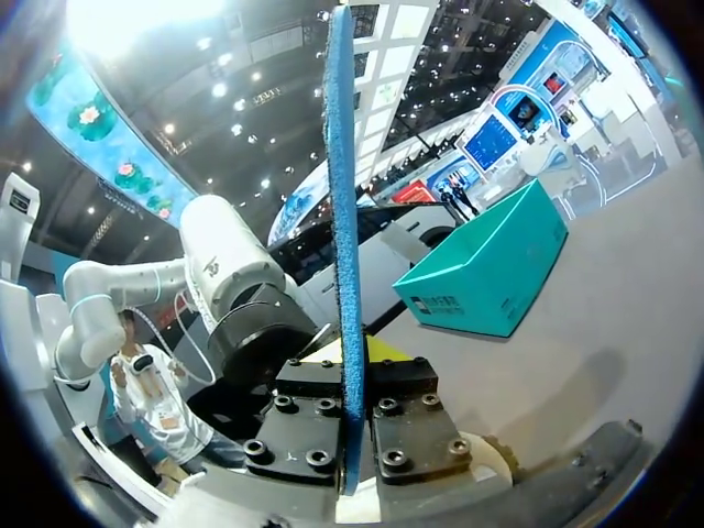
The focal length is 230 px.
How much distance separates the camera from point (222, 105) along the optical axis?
12.200ft

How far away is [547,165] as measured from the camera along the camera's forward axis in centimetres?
360.4

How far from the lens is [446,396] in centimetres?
27.3

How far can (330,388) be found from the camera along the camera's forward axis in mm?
73

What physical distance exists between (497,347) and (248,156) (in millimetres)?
6302

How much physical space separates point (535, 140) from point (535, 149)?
0.740ft

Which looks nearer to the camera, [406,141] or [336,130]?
[336,130]

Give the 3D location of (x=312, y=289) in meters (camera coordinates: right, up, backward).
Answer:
(-0.470, -0.389, -2.448)

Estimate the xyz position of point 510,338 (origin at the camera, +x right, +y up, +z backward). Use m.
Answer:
(0.231, -0.127, -0.278)

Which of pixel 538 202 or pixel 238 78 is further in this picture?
pixel 238 78

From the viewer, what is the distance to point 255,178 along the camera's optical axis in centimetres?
583.6

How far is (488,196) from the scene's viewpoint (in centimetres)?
553.5

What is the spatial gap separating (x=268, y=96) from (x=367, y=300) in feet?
16.270

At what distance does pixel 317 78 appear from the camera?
4.447 meters

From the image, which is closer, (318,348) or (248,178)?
(318,348)

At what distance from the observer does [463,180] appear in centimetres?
663.3

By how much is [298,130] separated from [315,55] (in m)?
2.135
